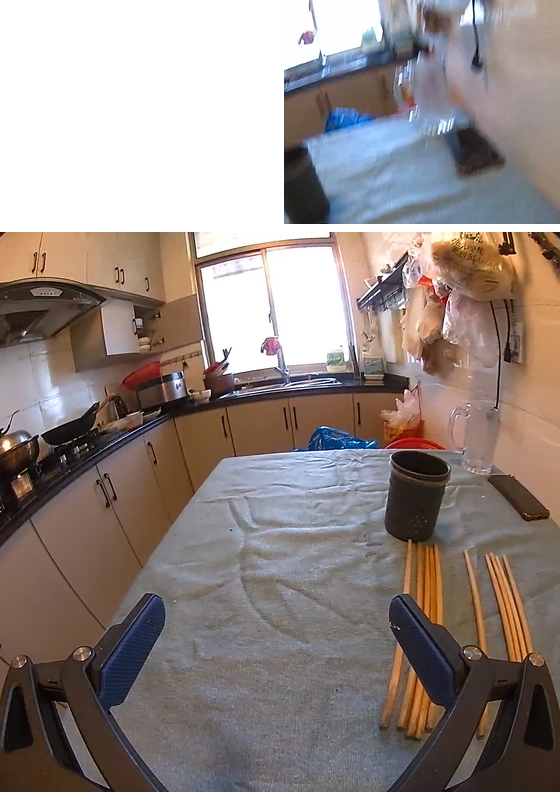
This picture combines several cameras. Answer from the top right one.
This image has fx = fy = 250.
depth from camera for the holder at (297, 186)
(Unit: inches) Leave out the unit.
11.9

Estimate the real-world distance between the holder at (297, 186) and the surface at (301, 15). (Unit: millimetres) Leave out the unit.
2048

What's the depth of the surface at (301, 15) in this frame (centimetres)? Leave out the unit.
188.8

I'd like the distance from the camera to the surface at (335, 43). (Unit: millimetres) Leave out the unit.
1996

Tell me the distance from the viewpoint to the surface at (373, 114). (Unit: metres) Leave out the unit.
1.580

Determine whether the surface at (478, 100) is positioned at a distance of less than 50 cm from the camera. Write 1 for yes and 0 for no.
0

